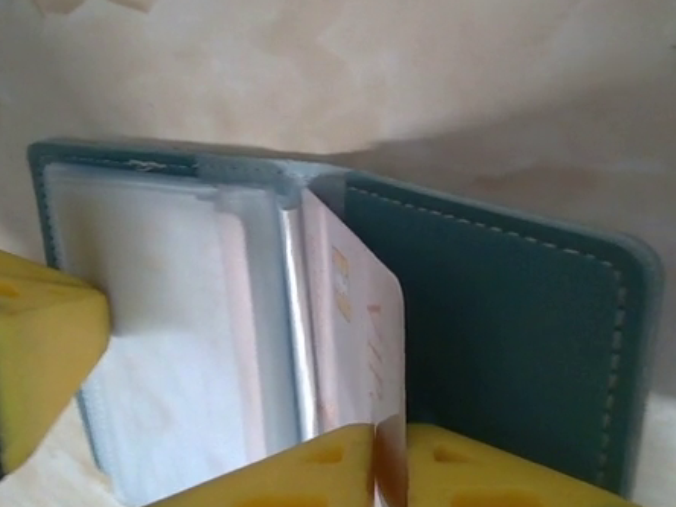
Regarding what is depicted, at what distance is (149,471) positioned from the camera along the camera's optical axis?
6.53 inches

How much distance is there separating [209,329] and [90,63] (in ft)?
0.227

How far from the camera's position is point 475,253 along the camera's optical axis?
0.102 meters

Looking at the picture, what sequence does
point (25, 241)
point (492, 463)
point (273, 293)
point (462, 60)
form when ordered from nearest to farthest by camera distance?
point (492, 463) → point (462, 60) → point (273, 293) → point (25, 241)

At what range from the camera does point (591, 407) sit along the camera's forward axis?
10.1 centimetres

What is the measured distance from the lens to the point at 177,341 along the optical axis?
0.464 feet

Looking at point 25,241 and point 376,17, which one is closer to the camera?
point 376,17

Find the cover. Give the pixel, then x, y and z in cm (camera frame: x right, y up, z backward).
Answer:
(509, 326), at (3.0, -1.3, -10.2)

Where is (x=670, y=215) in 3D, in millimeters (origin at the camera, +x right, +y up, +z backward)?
(52, 6, -88)

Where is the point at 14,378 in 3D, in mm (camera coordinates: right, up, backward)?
(-62, -24, -121)

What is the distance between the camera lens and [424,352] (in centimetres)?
11.2

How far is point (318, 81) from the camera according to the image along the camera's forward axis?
0.371 feet

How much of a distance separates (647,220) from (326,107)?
0.199ft

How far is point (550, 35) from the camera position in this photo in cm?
8.9

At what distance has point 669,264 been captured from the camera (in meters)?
0.091

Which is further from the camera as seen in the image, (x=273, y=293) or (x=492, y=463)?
(x=273, y=293)

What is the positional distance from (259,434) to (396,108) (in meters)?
0.078
